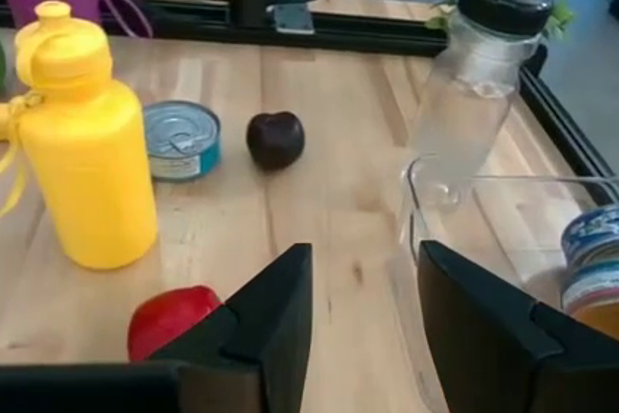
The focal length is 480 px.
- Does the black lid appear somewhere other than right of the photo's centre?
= no
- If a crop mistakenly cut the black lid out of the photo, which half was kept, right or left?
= left
